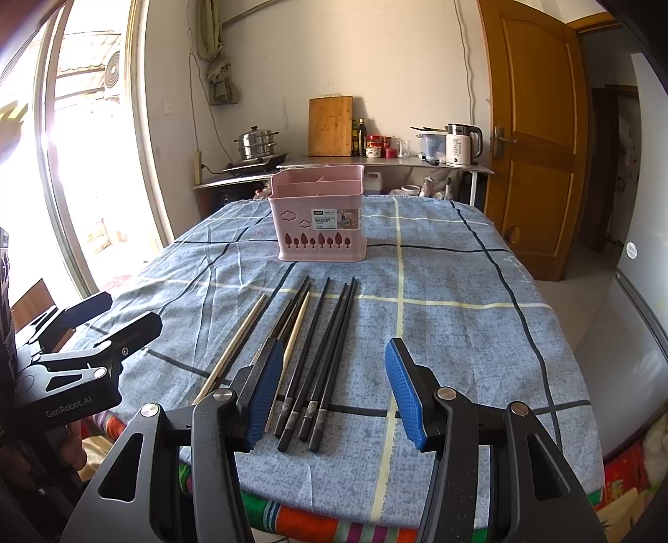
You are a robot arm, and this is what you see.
1. Tell me the distance between the camera and point column 508, row 183.
~117.2 centimeters
2. Looking at this photo, what's the depth of point column 391, row 157?
~148.2 centimeters
3. Can you tell how far point column 312, row 432 is from the camera?
~18.3 centimeters
4. In this photo, does point column 338, row 205 lie less than 30 centimeters from the point the shot was taken from? (Y/N)
N
